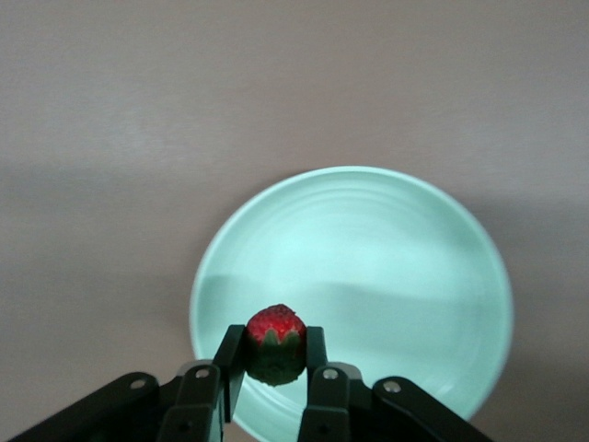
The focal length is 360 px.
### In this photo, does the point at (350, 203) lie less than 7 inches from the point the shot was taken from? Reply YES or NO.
NO

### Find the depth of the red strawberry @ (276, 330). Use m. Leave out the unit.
0.142

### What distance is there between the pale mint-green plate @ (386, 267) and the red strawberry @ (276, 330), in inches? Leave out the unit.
4.7

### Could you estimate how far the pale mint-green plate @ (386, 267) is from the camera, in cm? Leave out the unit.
23.8

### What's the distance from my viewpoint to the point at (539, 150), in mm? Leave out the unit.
229

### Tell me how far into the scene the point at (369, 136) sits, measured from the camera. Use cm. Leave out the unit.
23.1

